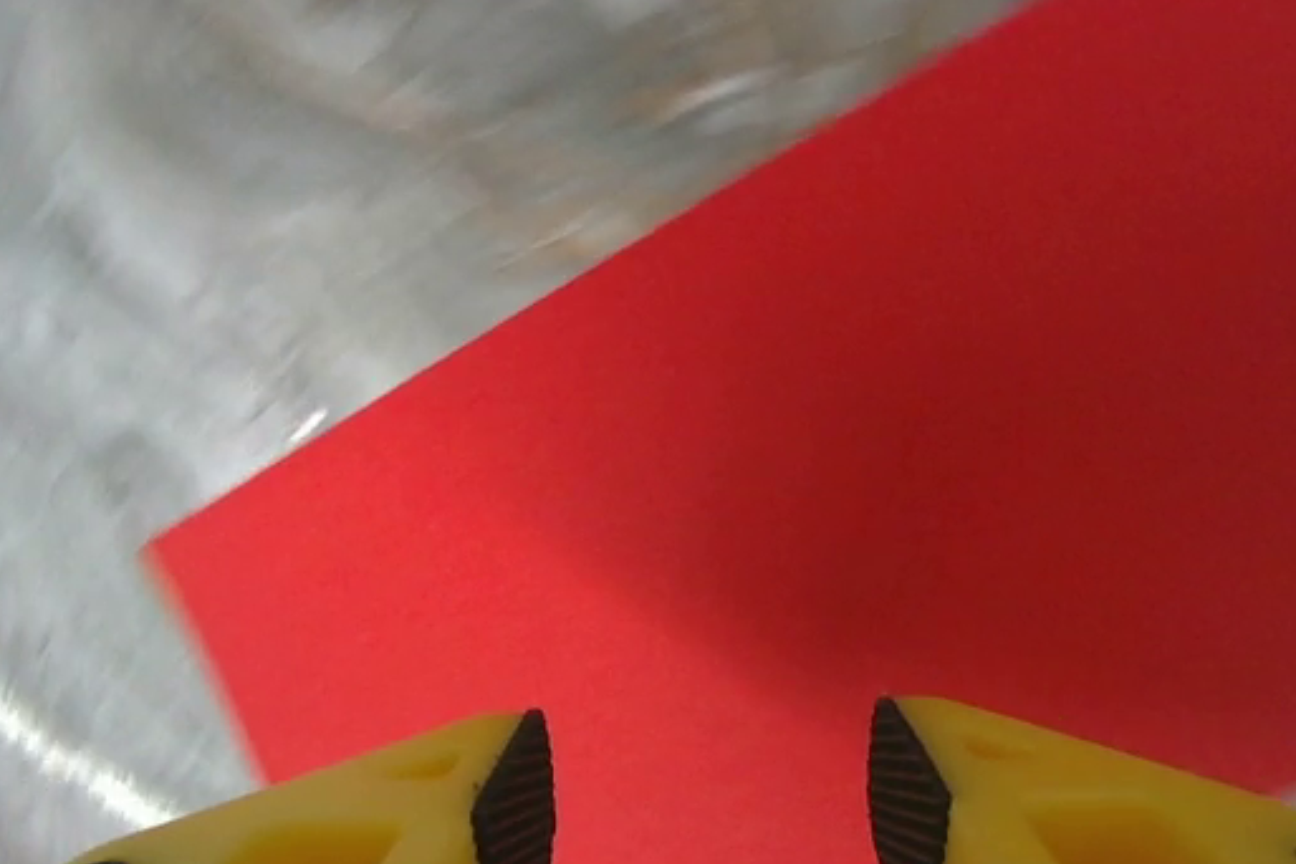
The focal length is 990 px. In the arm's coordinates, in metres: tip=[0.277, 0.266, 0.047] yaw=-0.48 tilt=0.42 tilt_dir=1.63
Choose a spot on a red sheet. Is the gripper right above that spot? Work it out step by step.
Red sheet: pixel (1062, 400)
Going straight down, the gripper lands at: (768, 630)
Offset right in the picture ≈ 0.035 m
Offset up in the picture ≈ 0.031 m
Picture right, in the arm's axes = (cos(yaw), sin(yaw)) = (cos(-0.48), sin(-0.48)) = (0.887, -0.462)
Picture up, in the arm's axes = (-sin(yaw), cos(yaw)) = (0.462, 0.887)
Move = offset right × picture right + offset up × picture up = 0.035 × (0.887, -0.462) + 0.031 × (0.462, 0.887) = (0.045, 0.011) m
Goal = tip + move = (0.277, 0.266) + (0.045, 0.011) = (0.322, 0.277) m
Distance to move = √(0.045² + 0.011²) = 0.046 m
Lined up (within 0.02 m)? 0.046 ≥ 0.02, so no
